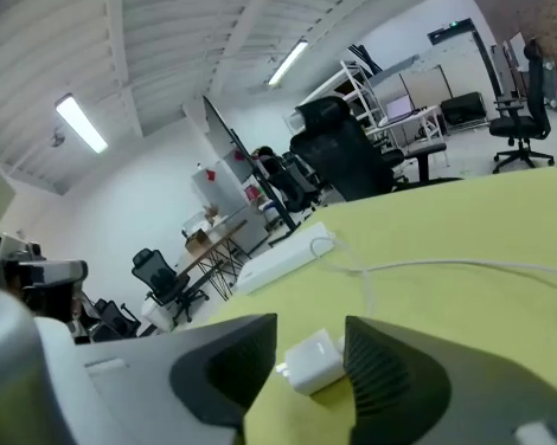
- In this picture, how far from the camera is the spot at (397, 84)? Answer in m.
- Its depth is about 2.788 metres.
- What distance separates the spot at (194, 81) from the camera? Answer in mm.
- Somewhere near 2442 millimetres.
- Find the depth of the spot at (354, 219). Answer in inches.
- It's about 14.1 inches away.
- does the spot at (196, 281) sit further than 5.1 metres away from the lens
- no
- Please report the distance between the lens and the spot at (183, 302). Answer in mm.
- I'd estimate 2497 millimetres.
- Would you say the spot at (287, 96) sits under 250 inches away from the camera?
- yes
